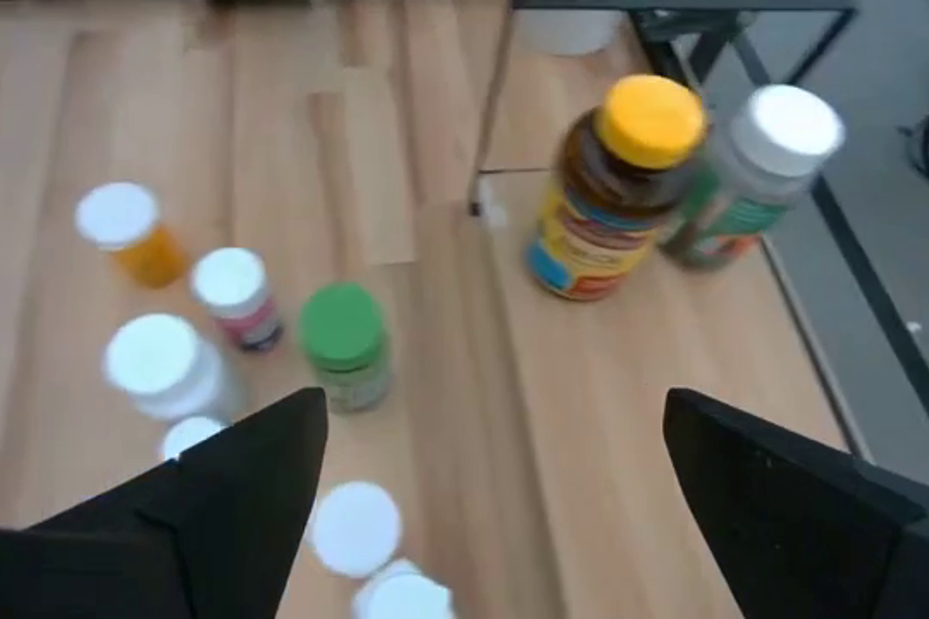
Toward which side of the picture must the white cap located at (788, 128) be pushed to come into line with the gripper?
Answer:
left
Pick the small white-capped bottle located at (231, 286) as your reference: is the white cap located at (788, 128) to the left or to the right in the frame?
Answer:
right
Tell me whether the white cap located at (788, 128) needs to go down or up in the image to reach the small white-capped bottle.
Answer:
down
